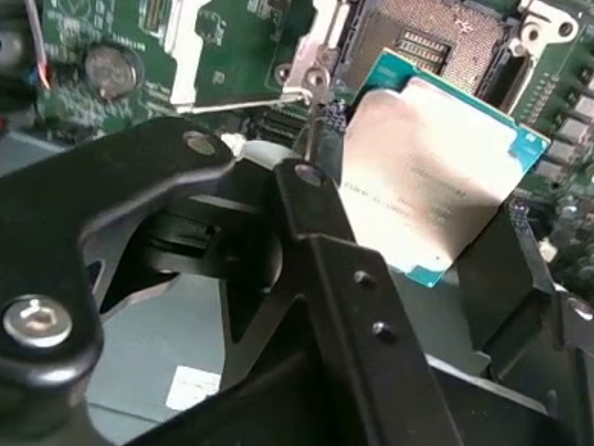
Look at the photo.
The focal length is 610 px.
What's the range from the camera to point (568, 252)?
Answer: 27.5cm.
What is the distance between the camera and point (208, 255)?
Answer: 11.0cm.
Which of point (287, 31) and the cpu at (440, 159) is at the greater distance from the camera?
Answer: Point (287, 31).
